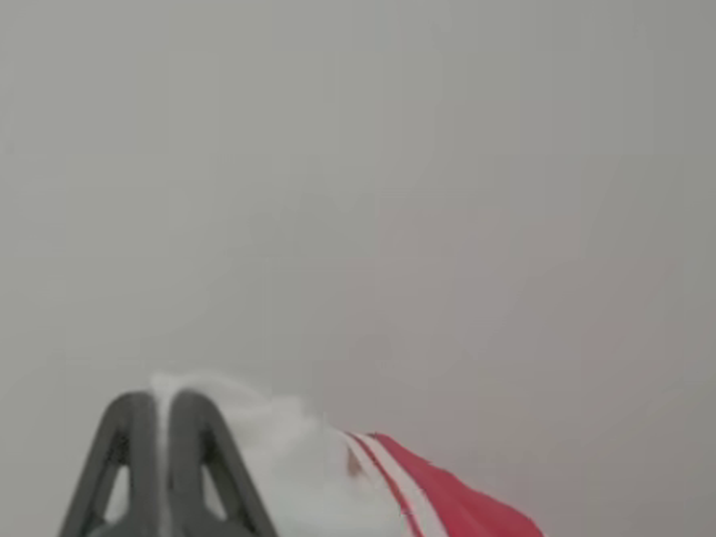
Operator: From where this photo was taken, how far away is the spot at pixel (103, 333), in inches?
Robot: It's about 11.3 in away.
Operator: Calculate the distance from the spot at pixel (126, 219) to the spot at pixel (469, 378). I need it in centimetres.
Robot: ~14.6 cm
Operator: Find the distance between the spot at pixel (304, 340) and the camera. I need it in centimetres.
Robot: Approximately 30.5 cm.
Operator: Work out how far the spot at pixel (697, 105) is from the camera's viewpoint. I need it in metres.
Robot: Maybe 0.323 m.
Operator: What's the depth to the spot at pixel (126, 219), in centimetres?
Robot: I'd estimate 28.5 cm.
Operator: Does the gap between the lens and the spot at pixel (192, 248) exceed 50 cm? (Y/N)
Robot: N
